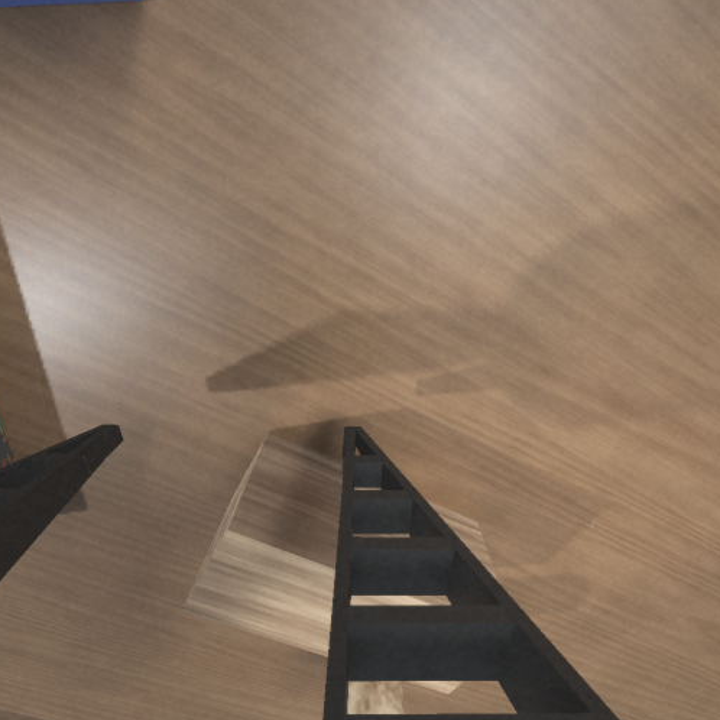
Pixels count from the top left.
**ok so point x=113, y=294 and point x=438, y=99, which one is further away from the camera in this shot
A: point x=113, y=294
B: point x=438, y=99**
A

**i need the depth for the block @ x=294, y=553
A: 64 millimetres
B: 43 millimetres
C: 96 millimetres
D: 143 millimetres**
C

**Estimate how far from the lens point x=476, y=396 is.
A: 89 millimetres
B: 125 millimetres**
B

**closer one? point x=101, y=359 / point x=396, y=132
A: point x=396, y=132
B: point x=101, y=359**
A

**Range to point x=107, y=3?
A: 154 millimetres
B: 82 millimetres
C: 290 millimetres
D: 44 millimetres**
B

